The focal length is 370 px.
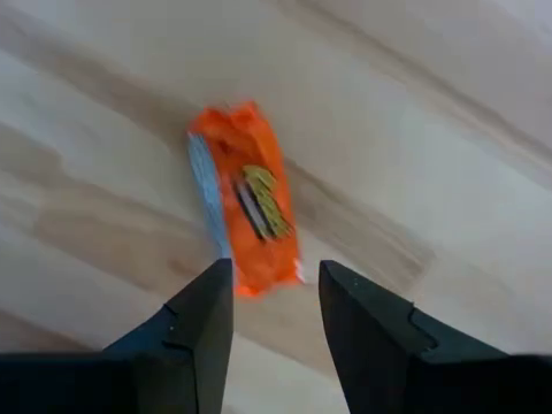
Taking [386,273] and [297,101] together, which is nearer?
[297,101]

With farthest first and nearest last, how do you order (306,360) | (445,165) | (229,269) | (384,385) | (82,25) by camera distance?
(306,360) → (445,165) → (82,25) → (229,269) → (384,385)

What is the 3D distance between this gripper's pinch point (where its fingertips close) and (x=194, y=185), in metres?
0.067

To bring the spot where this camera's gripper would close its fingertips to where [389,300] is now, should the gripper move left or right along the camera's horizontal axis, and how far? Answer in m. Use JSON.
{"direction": "right", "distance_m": 0.023}

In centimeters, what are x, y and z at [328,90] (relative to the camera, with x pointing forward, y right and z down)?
(15.0, 2.0, -4.6)

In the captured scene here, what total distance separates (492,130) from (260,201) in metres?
0.100

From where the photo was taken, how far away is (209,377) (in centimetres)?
6.8

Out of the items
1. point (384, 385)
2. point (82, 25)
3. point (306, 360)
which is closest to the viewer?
point (384, 385)

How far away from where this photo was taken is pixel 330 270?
0.321 feet

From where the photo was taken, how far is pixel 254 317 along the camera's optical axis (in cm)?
18.2

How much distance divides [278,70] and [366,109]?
38 mm

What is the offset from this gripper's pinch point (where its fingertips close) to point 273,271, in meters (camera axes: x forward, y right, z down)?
(0.048, -0.002, 0.007)

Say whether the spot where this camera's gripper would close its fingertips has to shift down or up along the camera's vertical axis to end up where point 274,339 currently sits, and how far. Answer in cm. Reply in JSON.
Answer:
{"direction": "down", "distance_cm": 4.6}

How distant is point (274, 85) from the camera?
14.8cm

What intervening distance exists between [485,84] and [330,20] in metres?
0.067

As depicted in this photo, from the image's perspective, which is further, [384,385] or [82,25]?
[82,25]

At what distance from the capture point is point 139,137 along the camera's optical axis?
0.493 ft

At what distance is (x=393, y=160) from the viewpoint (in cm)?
16.1

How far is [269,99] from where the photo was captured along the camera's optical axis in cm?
14.9

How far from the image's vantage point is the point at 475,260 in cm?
17.9

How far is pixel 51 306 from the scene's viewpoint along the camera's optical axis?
0.173 metres

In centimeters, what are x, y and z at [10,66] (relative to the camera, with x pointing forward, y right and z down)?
(13.8, -10.5, -5.6)

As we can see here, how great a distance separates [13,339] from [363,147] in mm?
195

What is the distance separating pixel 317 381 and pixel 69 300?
13.3cm

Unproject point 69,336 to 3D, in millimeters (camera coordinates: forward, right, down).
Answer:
(179, -105, 66)

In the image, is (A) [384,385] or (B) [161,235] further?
(B) [161,235]

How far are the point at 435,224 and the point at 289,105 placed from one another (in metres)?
0.084
